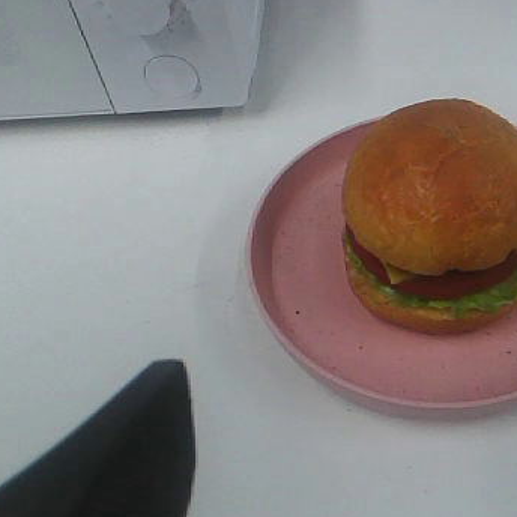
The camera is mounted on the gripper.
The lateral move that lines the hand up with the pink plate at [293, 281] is 0.03 m to the left.
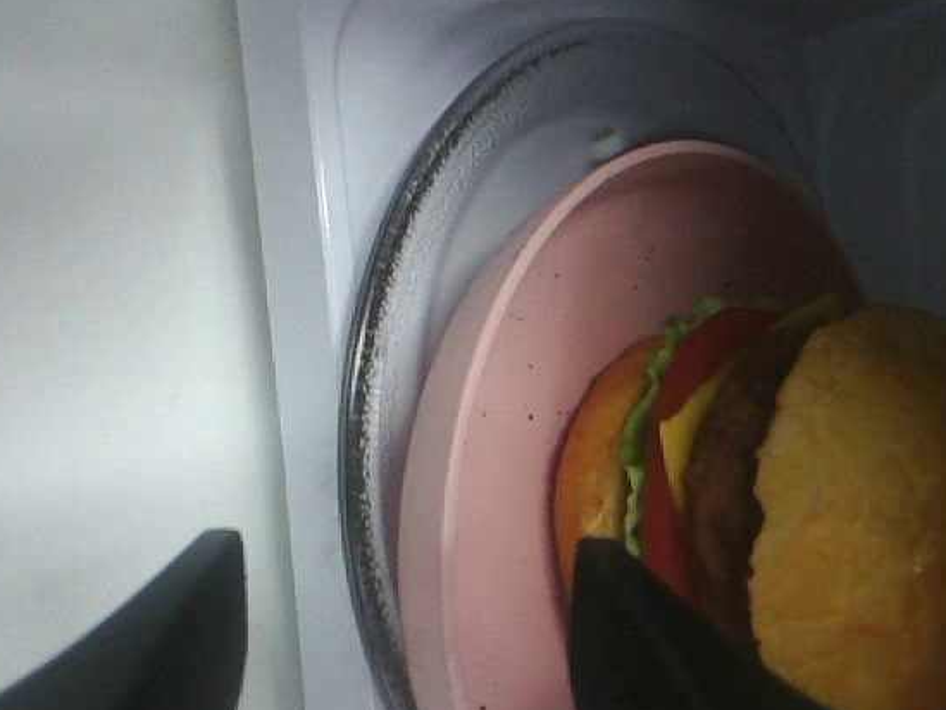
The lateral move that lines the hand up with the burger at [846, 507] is 0.08 m to the right.
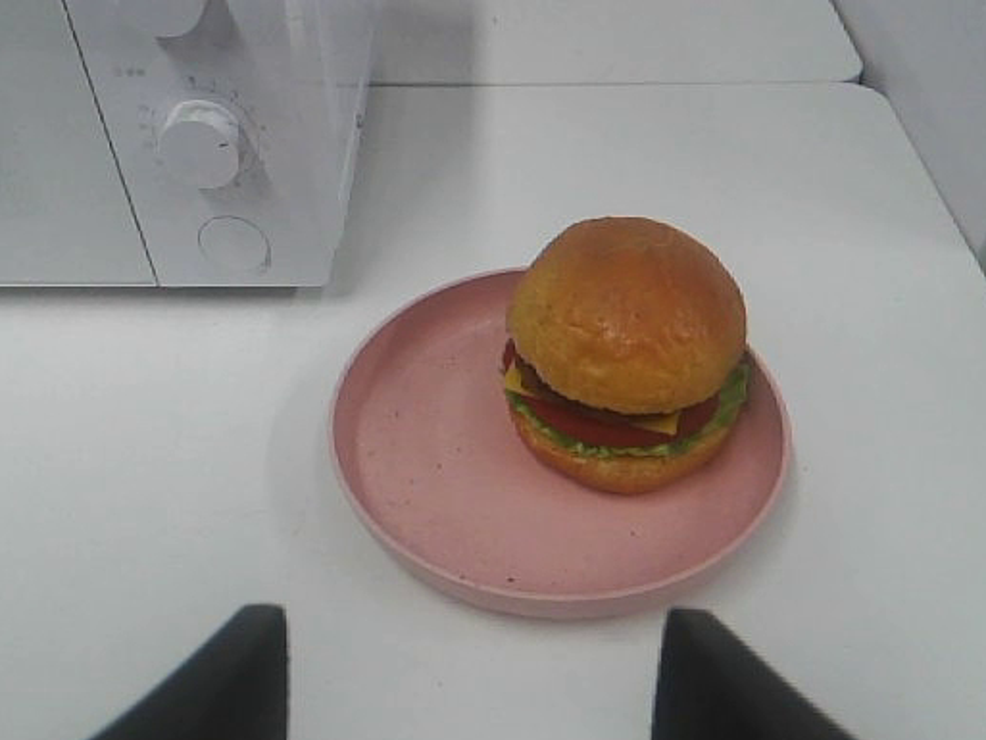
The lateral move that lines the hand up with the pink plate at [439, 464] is 0.01 m to the left.
